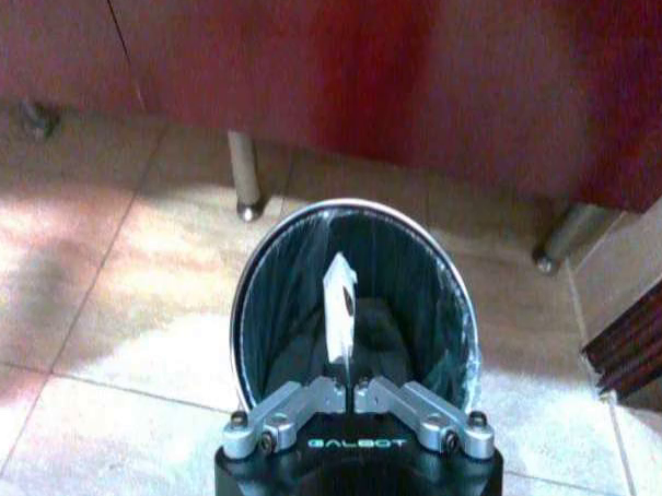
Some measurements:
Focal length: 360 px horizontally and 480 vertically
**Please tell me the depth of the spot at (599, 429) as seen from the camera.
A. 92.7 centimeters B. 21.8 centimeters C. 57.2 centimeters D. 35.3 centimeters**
C

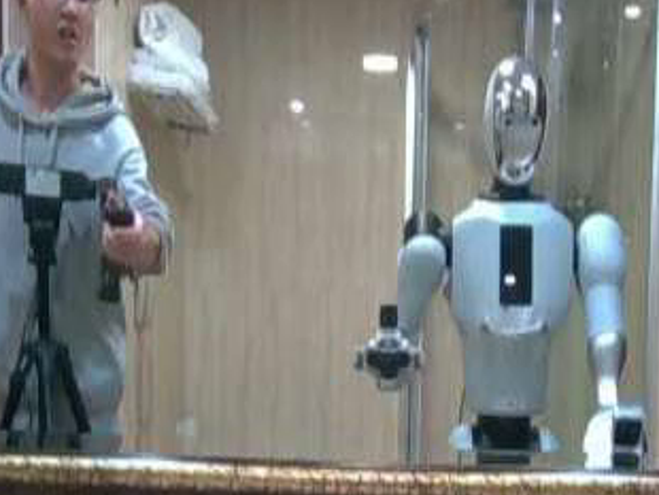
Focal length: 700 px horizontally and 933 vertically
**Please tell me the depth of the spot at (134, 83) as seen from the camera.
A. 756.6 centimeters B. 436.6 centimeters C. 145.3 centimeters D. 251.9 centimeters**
D

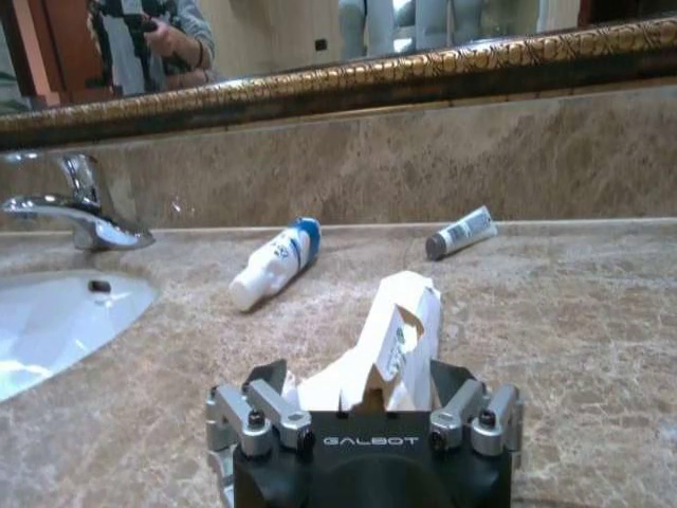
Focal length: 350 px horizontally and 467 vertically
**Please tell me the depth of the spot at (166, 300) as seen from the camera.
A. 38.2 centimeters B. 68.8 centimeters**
A

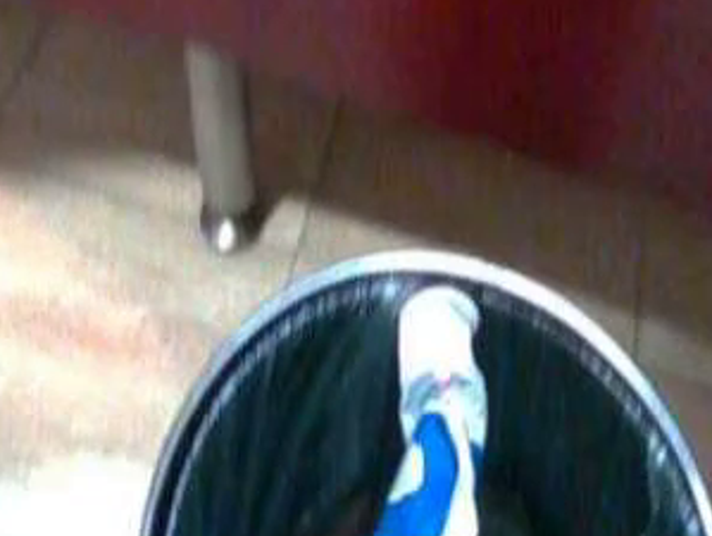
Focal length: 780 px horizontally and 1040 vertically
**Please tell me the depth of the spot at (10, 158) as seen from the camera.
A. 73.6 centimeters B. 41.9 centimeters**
A

